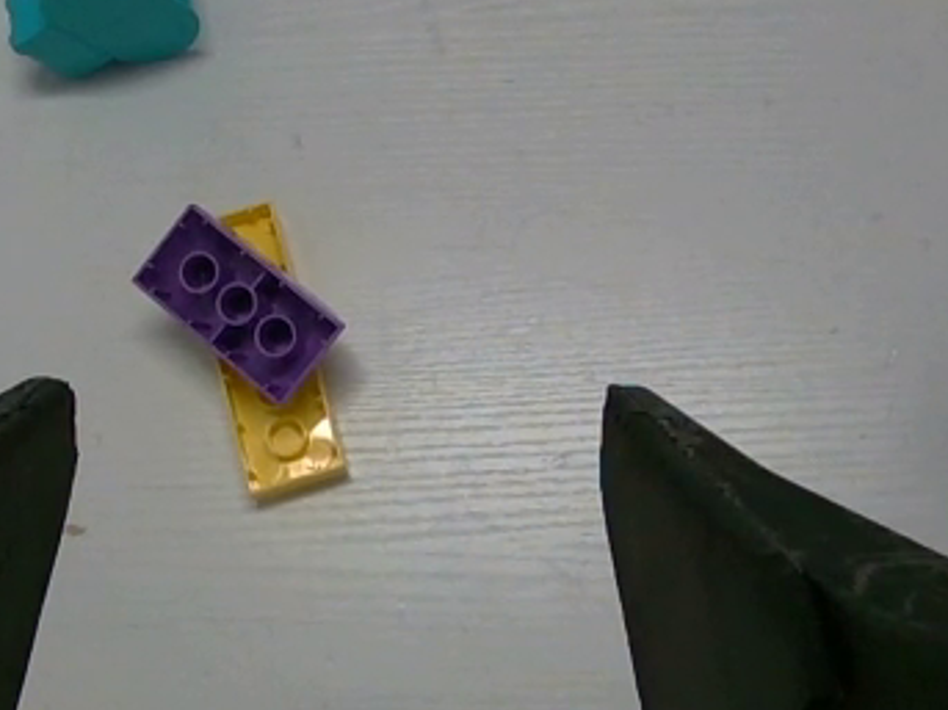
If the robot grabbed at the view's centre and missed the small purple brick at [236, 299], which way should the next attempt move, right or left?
left
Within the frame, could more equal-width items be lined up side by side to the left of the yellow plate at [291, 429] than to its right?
no
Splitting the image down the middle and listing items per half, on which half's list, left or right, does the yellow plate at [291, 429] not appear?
right
